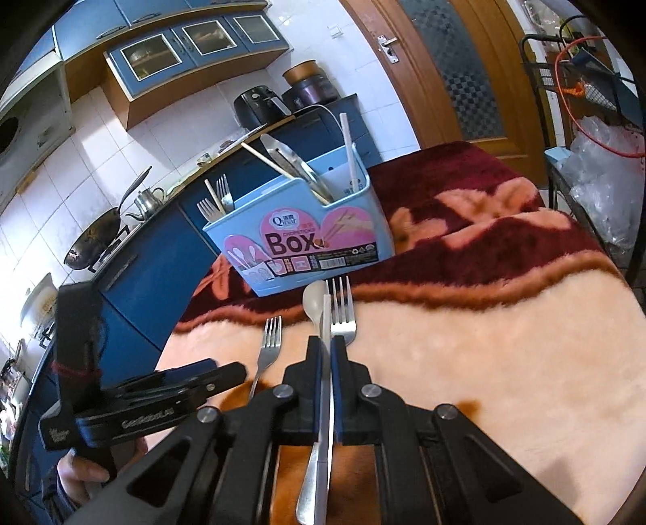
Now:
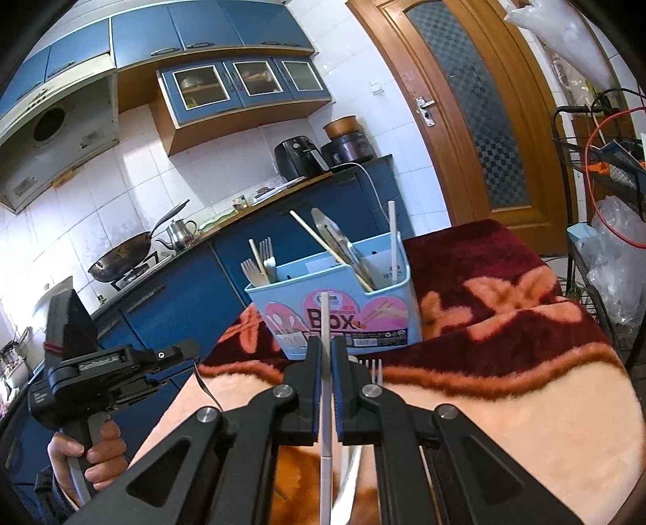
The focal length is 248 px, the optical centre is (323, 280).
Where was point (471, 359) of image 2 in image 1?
[451, 268]
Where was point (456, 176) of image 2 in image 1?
[425, 110]
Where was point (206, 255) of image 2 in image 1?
[175, 215]
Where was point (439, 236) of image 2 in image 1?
[407, 159]
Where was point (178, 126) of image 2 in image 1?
[131, 99]
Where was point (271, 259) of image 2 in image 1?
[227, 195]
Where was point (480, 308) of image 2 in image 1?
[455, 219]
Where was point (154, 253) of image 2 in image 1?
[125, 228]
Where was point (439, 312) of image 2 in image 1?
[411, 226]
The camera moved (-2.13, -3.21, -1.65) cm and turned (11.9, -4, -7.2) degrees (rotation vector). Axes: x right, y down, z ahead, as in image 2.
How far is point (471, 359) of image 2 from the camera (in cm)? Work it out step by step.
In image 1: (451, 268)
Lens distortion: too large to triangulate
Depth by eye ≈ 19.6 cm
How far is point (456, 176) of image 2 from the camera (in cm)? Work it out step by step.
In image 1: (425, 110)
Lens distortion: too large to triangulate
Depth by eye ≈ 115.2 cm
